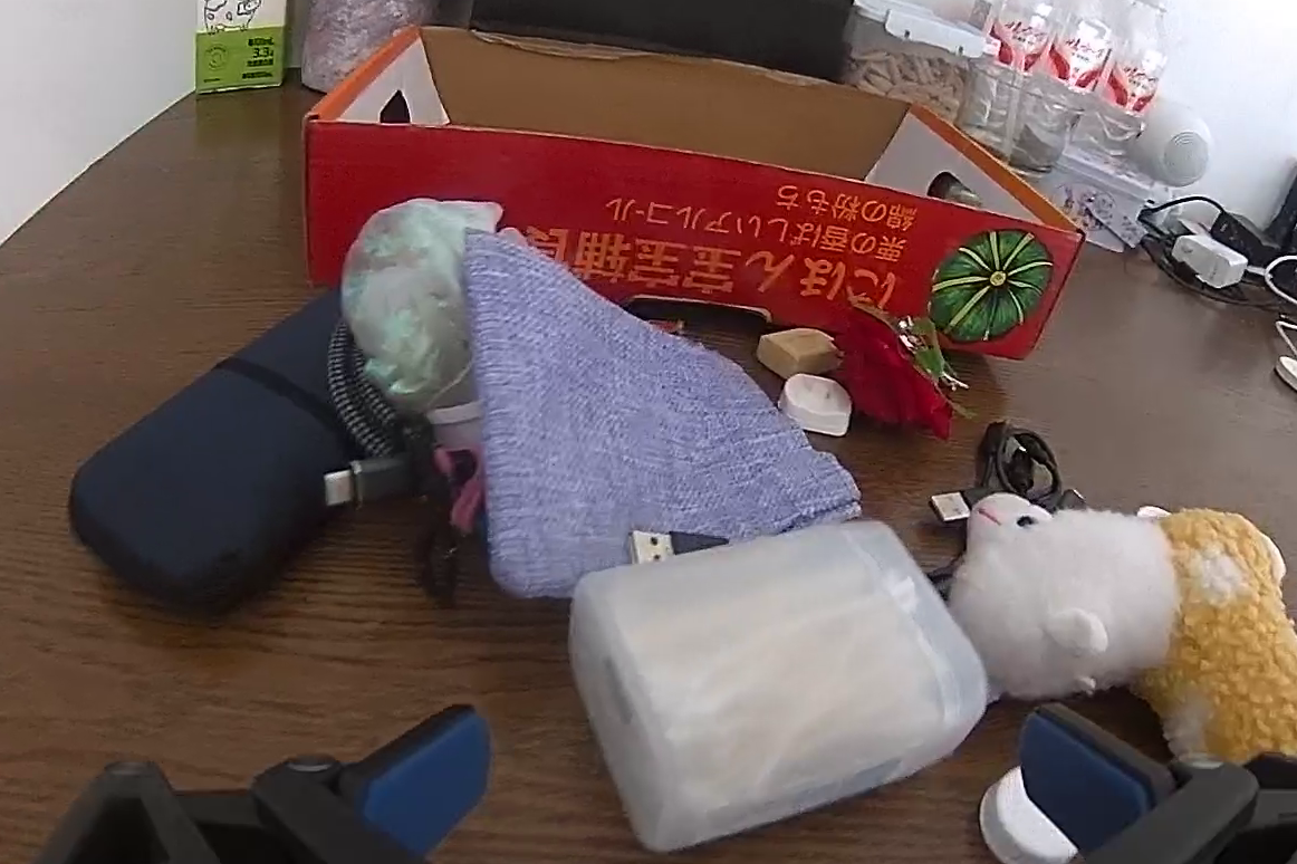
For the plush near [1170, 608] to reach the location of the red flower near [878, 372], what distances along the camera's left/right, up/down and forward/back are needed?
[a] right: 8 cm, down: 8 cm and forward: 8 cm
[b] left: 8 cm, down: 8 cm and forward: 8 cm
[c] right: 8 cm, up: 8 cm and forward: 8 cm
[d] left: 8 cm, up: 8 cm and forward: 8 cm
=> [d] left: 8 cm, up: 8 cm and forward: 8 cm
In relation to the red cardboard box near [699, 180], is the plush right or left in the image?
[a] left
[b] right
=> [b] right
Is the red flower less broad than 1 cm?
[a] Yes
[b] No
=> [b] No
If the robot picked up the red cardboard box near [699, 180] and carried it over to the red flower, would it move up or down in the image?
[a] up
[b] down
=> [b] down
